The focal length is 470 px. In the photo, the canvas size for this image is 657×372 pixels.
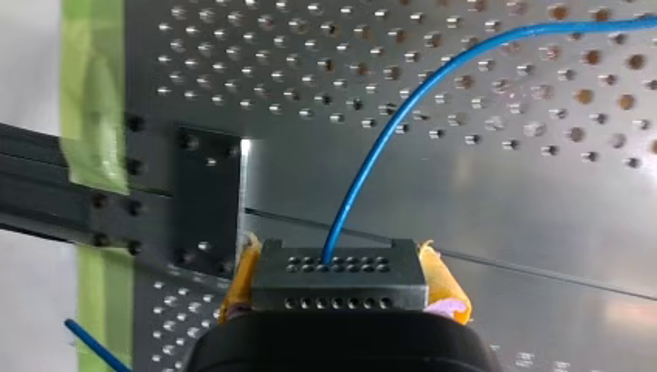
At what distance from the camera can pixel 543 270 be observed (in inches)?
10.50

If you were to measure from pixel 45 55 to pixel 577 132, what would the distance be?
0.35 m

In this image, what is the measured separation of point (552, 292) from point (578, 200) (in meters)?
0.06

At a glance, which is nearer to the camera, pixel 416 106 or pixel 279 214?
pixel 416 106

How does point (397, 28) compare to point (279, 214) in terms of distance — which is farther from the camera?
point (279, 214)

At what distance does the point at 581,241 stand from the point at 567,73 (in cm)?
9.1

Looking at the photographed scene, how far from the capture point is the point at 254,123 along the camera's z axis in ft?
0.97

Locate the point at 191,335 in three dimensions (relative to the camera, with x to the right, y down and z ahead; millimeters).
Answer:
(-102, 100, 344)

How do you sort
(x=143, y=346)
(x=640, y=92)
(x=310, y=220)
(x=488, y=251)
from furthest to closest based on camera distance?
(x=143, y=346) > (x=310, y=220) > (x=488, y=251) > (x=640, y=92)

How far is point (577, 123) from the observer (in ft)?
0.81

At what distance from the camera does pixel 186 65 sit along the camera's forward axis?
30.1 cm

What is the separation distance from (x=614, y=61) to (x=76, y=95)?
33.3cm

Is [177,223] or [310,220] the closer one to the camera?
[310,220]

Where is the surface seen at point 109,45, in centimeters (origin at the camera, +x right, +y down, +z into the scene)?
(-14.9, -10.3, 31.5)

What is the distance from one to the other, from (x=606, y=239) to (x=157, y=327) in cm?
30.6

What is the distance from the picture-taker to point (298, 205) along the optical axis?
301mm

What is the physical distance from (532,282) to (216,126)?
8.52 inches

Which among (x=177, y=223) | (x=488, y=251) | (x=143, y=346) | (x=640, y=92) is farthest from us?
(x=143, y=346)

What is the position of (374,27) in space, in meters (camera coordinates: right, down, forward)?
(0.025, -0.098, 0.265)

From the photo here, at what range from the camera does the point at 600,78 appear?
0.24 meters

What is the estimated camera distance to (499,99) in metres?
0.26

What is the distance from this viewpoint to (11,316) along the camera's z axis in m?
0.40

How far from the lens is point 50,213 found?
364 millimetres
